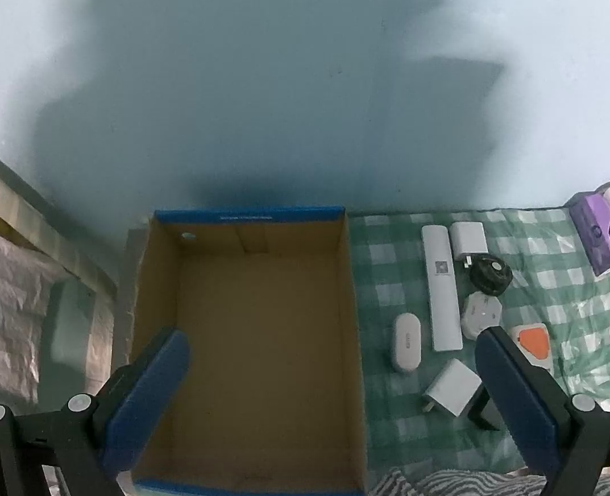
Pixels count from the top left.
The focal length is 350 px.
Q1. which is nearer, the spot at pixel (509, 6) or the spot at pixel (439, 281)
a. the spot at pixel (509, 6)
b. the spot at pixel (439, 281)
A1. a

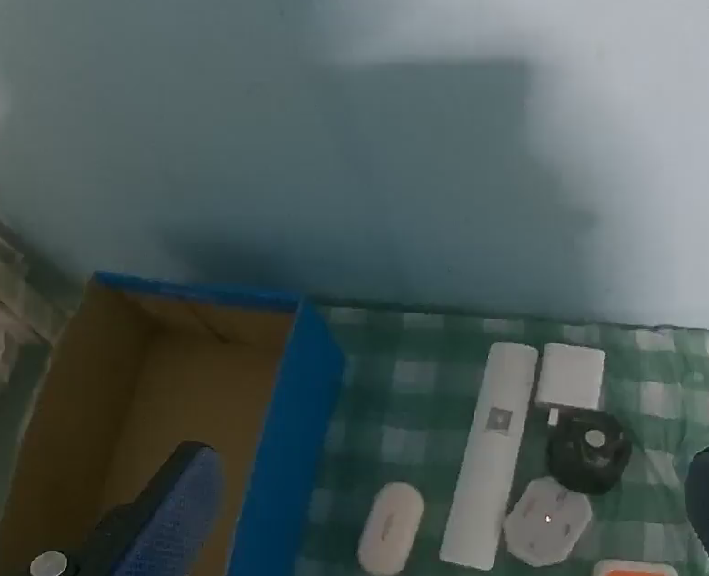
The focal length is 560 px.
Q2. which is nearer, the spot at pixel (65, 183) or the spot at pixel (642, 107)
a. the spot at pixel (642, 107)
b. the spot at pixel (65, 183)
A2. a

